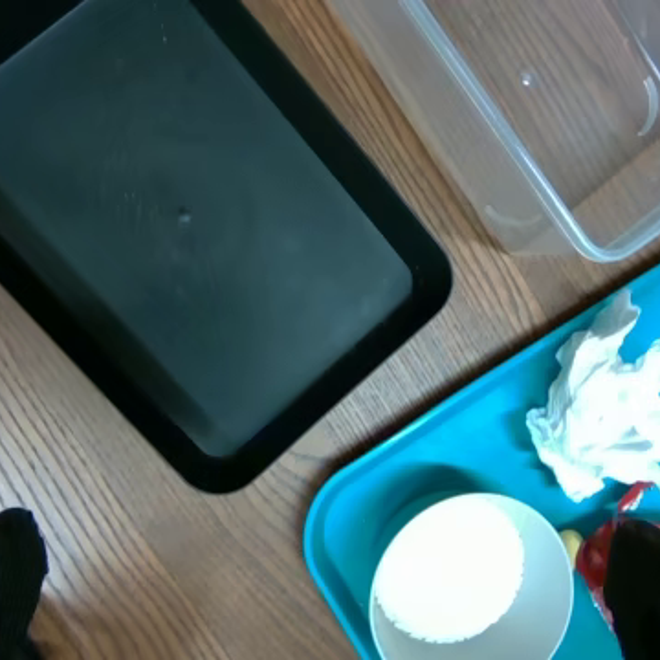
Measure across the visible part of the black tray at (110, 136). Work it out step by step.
Real span ≈ 20.5 cm
Edge pixels: (28, 310), (293, 69)
Apparent span = √((293 - 28)² + (310 - 69)²) = 358 px
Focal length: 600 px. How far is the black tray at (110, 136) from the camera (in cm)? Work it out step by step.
Depth = focal length · real span / apparent span = 600 · 20.5 / 358 = 34.4 cm
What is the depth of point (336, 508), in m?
0.364
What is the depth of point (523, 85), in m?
0.377
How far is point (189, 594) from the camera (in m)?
0.352
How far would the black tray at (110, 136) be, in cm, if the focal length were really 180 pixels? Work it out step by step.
Depth = focal length · real span / apparent span = 180 · 20.5 / 358 = 10.3 cm
